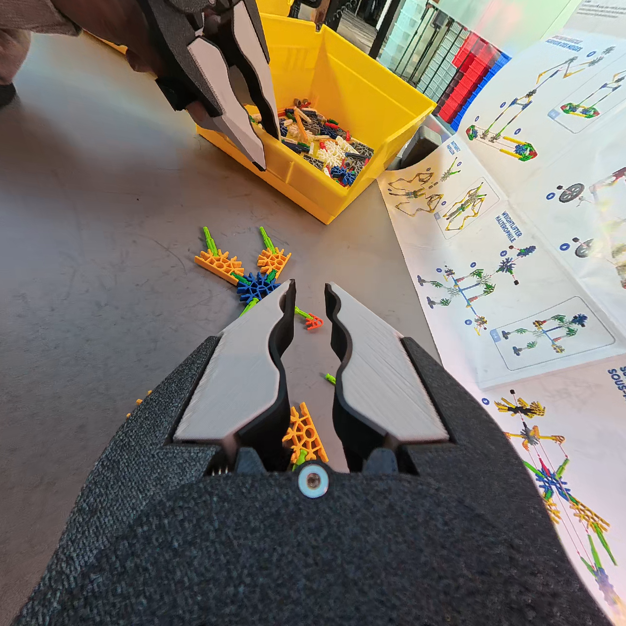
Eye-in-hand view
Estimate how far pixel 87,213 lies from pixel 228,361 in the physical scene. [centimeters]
20.1 cm

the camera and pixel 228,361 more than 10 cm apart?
no

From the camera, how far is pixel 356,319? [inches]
4.2 in

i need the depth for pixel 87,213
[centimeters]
19.6 cm

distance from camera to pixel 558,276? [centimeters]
23.9 cm

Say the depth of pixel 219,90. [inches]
7.8 in

